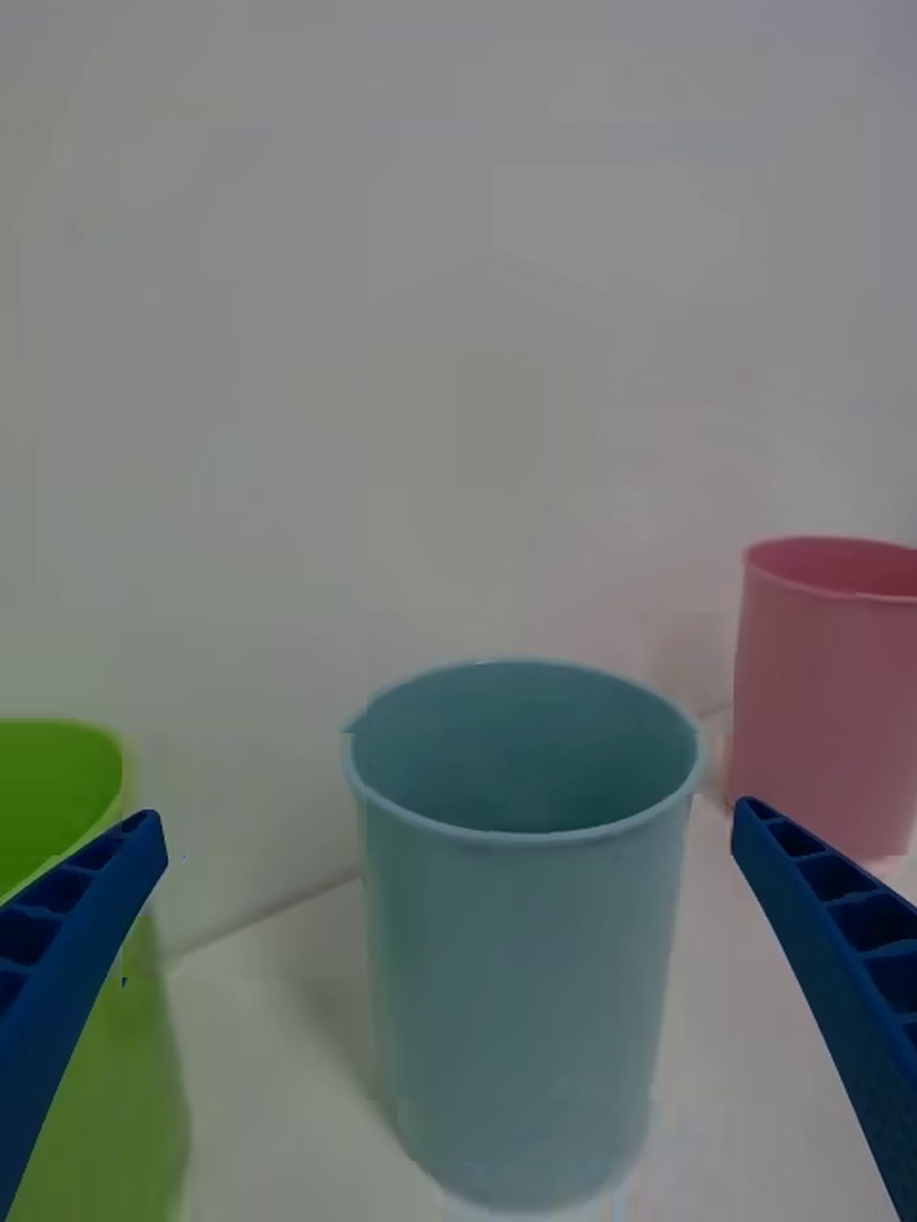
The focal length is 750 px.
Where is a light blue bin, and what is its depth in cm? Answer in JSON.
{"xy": [516, 917], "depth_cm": 28.9}
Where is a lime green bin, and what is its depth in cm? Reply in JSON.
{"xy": [96, 1089], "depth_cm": 31.1}
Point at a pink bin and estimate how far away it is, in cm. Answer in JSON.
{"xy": [822, 688], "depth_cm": 53.9}
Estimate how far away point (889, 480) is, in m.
0.851
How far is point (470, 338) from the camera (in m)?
0.513
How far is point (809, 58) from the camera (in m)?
0.614
